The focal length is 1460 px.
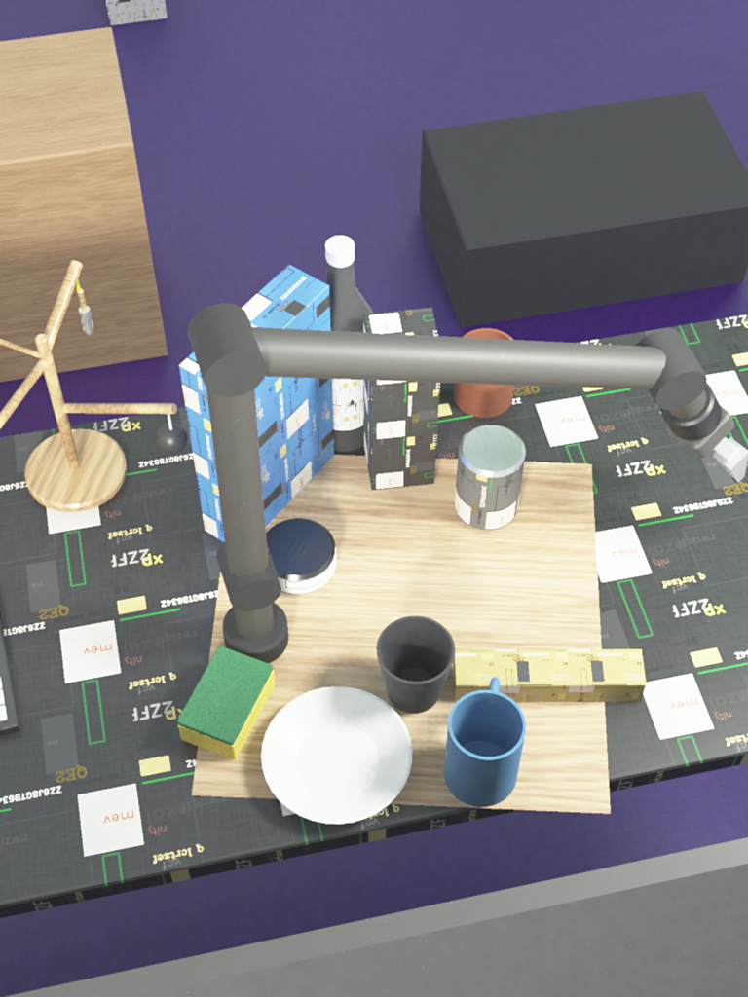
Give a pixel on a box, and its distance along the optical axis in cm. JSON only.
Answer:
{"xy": [552, 675], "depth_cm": 153.2}

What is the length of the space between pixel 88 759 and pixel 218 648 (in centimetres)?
17.6

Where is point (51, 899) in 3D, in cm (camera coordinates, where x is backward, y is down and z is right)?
(-143.2, 39.2, -31.6)

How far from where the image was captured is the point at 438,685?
4.916ft

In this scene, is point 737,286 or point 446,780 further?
point 737,286

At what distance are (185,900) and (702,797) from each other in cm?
86.5

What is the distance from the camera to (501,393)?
1.759 meters

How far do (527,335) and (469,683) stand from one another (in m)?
1.634

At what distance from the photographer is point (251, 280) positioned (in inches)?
123.87

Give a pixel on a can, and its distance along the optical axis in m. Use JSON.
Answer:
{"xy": [489, 477], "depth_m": 1.601}

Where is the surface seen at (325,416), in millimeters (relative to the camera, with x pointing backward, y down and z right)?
(-1676, -94, -55)

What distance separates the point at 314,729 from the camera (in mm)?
1530

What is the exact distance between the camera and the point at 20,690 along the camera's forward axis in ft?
5.124

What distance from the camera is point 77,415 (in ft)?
9.587

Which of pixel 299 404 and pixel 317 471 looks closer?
pixel 299 404

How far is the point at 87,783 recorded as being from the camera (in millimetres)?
1498

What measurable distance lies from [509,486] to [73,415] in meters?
1.508

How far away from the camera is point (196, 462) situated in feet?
5.188

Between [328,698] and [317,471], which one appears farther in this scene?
[317,471]
